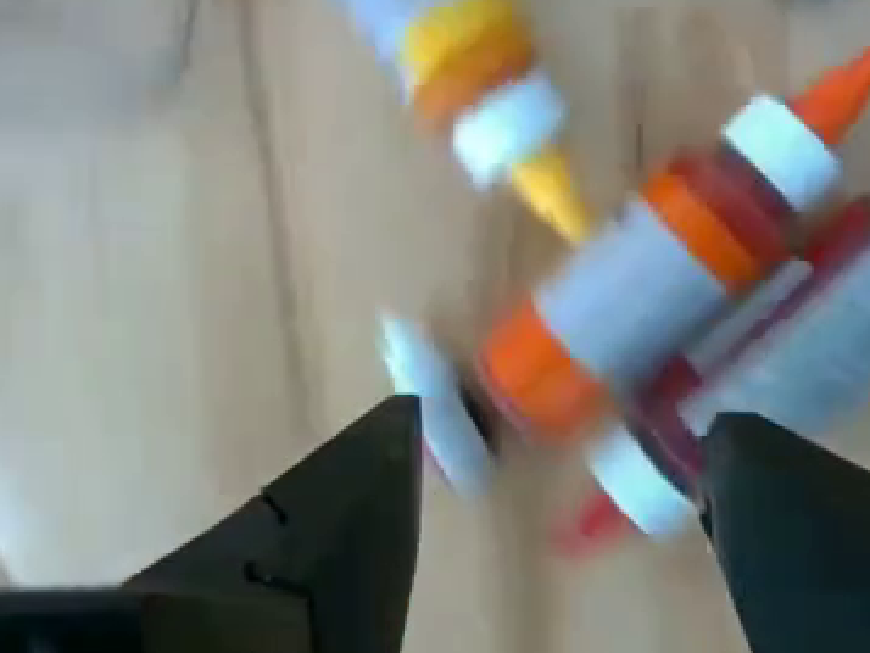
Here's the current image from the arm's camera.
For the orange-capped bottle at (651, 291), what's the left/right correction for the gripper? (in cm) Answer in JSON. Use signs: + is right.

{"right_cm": 2.5}

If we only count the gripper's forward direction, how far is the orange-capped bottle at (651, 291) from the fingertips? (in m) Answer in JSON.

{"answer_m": 0.076}

